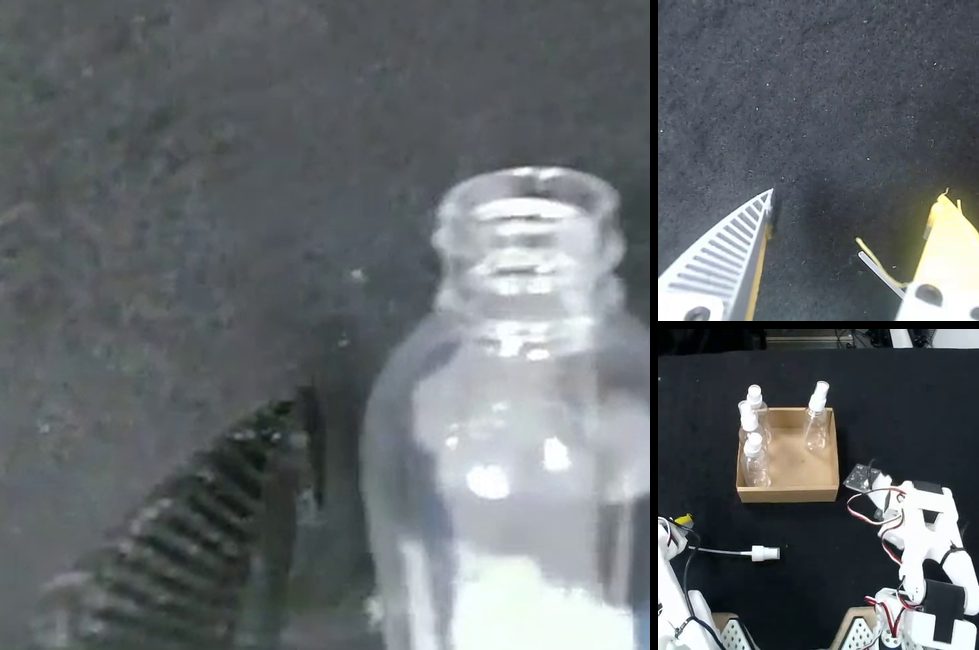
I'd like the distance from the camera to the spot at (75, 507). 14.8 centimetres
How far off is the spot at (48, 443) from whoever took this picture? 14.2 centimetres
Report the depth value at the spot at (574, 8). 10.1 centimetres
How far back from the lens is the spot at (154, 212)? 12.1 centimetres
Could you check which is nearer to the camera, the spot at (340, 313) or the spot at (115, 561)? the spot at (115, 561)
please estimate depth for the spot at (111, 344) 13.3 centimetres
